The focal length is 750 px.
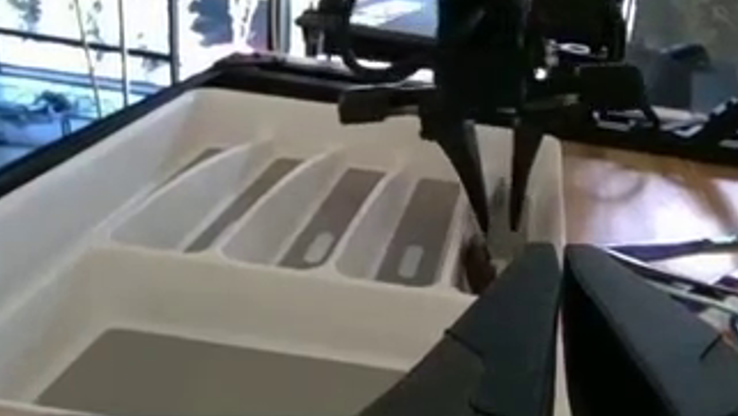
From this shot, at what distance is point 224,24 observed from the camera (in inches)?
128.58

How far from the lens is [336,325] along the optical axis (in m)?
0.396

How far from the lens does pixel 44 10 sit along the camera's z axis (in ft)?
11.286

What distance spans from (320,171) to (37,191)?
222mm

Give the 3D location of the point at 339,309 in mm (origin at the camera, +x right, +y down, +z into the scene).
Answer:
(-14, 51, 393)

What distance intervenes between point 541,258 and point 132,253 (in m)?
0.345

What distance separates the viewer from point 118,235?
465mm

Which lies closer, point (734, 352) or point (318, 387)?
point (734, 352)

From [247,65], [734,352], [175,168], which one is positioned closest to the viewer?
[734,352]

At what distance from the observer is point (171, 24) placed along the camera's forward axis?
3.318m

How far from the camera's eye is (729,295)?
47.7cm

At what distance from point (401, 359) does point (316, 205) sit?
0.219 m

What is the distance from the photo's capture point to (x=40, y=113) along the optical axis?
340.5cm

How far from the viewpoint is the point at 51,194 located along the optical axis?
488mm

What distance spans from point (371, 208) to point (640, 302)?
18.60 inches

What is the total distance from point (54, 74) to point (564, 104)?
350.3 centimetres

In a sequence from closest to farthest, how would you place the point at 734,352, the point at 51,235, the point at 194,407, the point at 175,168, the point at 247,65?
the point at 734,352 < the point at 194,407 < the point at 51,235 < the point at 175,168 < the point at 247,65

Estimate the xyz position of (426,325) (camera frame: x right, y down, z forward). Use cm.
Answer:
(3.0, 5.9, 38.3)

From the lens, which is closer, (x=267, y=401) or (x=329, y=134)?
(x=267, y=401)

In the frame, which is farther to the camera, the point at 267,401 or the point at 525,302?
the point at 267,401

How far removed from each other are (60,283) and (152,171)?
19.7 cm

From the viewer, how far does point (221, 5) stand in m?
3.227

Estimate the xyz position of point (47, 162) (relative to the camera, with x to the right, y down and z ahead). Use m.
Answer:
(-0.227, -0.034, 0.571)
